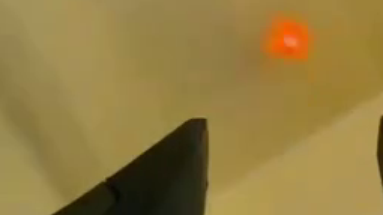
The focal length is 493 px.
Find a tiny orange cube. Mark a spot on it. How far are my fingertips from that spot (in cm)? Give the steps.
Where the fingertips would meet: pixel (305, 148), depth ~ 10.9 cm
Tiny orange cube: pixel (287, 39), depth ~ 21.3 cm
Forward = object depth - fingertip depth = 21.3 - 10.9 = 10.4 cm
Right of the fingertips ~ 0.2 cm
Down from the fingertips ~ -2.9 cm
Total distance = sqrt(forward**2 + right**2 + down**2) = sqrt(10.4**2 + 0.2**2 + (-2.9)**2) = 10.8 cm
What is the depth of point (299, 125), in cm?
21.9
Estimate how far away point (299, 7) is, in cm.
21.4
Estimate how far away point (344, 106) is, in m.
0.220
